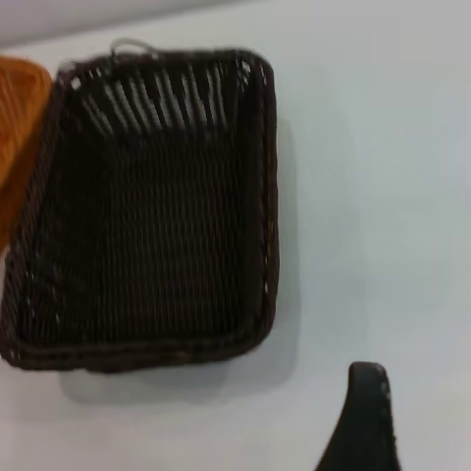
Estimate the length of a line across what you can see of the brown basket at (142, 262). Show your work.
Physical size ≈ 20.8 cm
Edge pixels: (22, 213), (276, 208)
Size in the image = √((276 - 22)² + (213 - 208)²) = 254 px
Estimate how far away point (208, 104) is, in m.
0.605
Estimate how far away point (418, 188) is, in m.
0.569
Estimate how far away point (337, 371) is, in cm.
49.2
